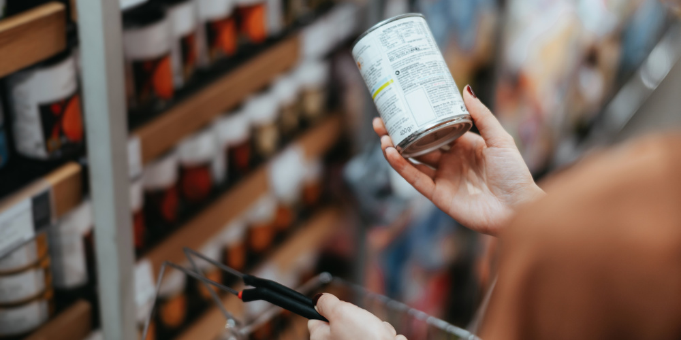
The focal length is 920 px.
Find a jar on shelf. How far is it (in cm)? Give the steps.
Location: (46, 109)
Edges: (45, 159), (48, 60)
Span in pixels = √((48 − 45)² + (159 − 60)²) = 99 px
True span ≈ 9.4 cm
Distance from the camera = focal length × true span ÷ span in pixels = 920 × 9.4 ÷ 99 = 87.4 cm
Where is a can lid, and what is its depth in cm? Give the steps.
Location: (383, 23)
Edges: (350, 47), (420, 13)
Span in pixels = √((420 − 350)² + (47 − 13)²) = 78 px
True span ≈ 6.9 cm
Distance from the camera = focal length × true span ÷ span in pixels = 920 × 6.9 ÷ 78 = 81.4 cm
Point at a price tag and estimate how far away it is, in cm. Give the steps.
Location: (144, 283)
Edges: (144, 260), (144, 305)
Span in pixels = 305 − 260 = 45 px
True span ≈ 5.0 cm
Distance from the camera = focal length × true span ÷ span in pixels = 920 × 5.0 ÷ 45 = 102.2 cm
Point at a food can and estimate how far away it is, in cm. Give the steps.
Location: (410, 84)
Edges: (382, 22), (439, 147)
Span in pixels = √((439 − 382)² + (147 − 22)²) = 137 px
True span ≈ 12.2 cm
Distance from the camera = focal length × true span ÷ span in pixels = 920 × 12.2 ÷ 137 = 81.9 cm
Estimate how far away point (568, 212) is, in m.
0.577
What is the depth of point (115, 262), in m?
0.936
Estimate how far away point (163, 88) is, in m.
1.005
